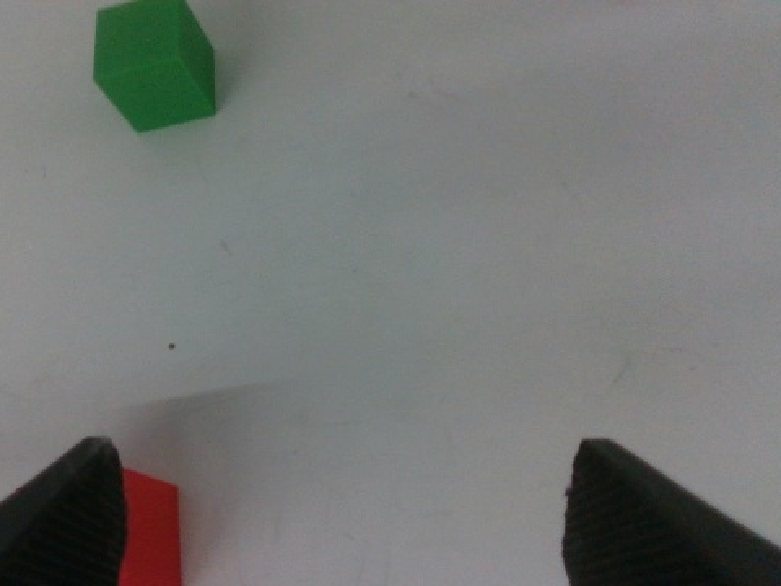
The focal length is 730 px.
Query: Need depth of the red cube at x=148, y=533 from the camera. A rough figure will do.
Result: Roughly 310 millimetres
Query: How far sideways, vertically and forward or back is the green cube at x=157, y=64 from the tool tip? A rough figure will do.
Result: Left: 87 millimetres / up: 53 millimetres / forward: 307 millimetres
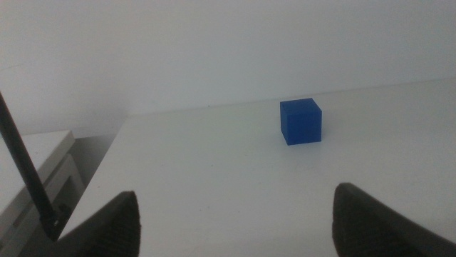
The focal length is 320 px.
Query: Need depth of the distant blue cube at x=299, y=121 from the camera. A rough figure will do.
Result: Roughly 466 millimetres
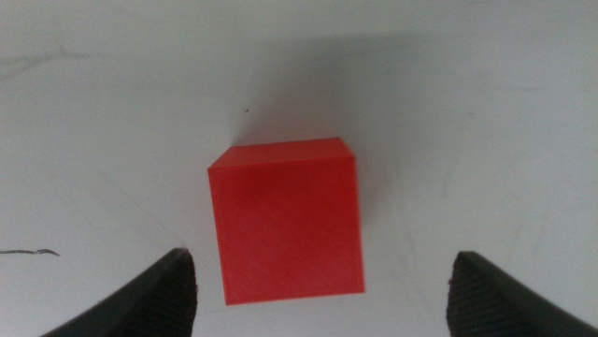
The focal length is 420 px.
Query: Need depth of the short dark squiggle at x=22, y=252 from the camera. A rough figure will do.
Result: Roughly 187 millimetres
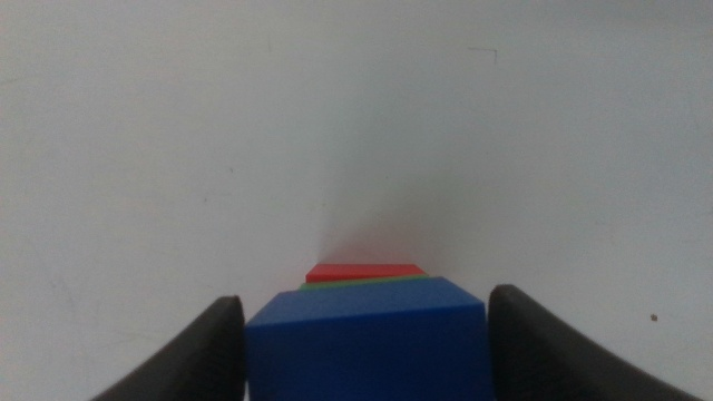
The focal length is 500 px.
Query: Need depth of the blue cube at x=368, y=351 from the camera. A rough figure will do.
Result: Roughly 109 millimetres
